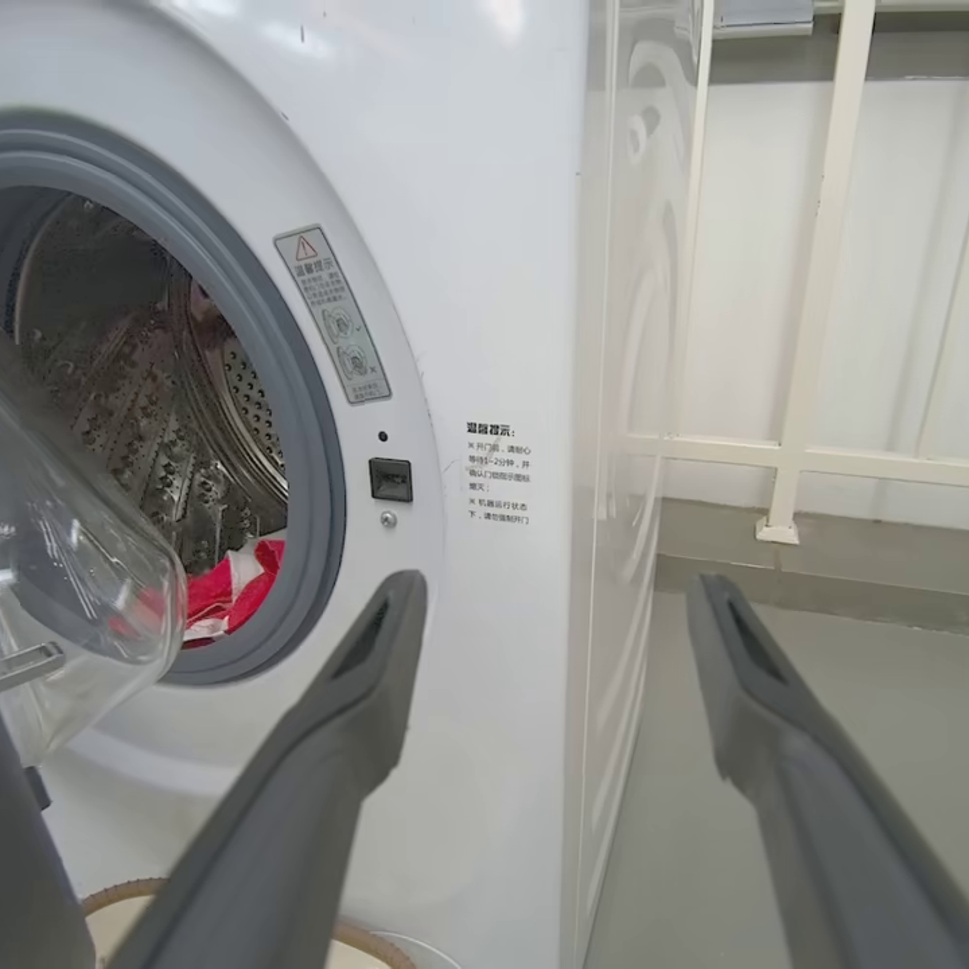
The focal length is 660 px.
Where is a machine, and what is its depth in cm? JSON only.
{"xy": [372, 179], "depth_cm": 26.5}
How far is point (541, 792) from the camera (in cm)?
37.2
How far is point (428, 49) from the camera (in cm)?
24.0
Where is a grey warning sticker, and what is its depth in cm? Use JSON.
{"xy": [306, 250], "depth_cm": 30.5}
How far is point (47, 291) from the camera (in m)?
0.506
